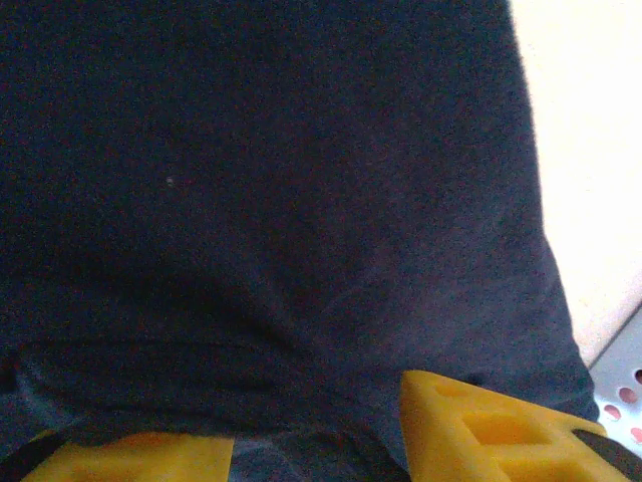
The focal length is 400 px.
Depth of the spot at 202,62 from the viewer?
(A) 28 cm (B) 6 cm (C) 13 cm

(B)

Estimate depth: the spot at 147,375.
(A) 13 cm (B) 7 cm (C) 2 cm (D) 4 cm

(B)

Say whether the spot at 471,317 sits closer to the lens than the spot at 520,136 does.
(A) Yes (B) No

(B)

distance camera the spot at 65,288
(A) 7 cm (B) 10 cm

(A)

Based on this photo, what's the distance between the spot at 312,269 and the spot at 471,317?
(A) 11 cm (B) 7 cm

(B)

Which one's further back, the spot at 45,61 or the spot at 312,269?
(A) the spot at 45,61 (B) the spot at 312,269

(B)

